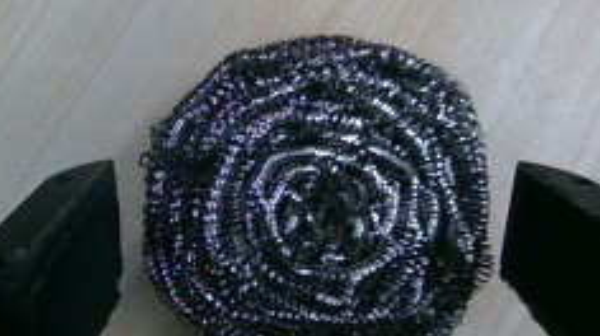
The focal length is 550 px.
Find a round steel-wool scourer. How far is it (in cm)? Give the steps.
Position in the image: (319, 263)
Opposite edges: (146, 211), (486, 211)
Span in pixels = 486 - 146 = 340 px
Actual span ~ 5.4 cm
Depth = focal length * actual span / span in pixels = 550 * 5.4 / 340 = 8.7 cm
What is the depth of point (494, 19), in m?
0.13
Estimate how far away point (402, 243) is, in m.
0.08
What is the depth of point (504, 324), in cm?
12.0
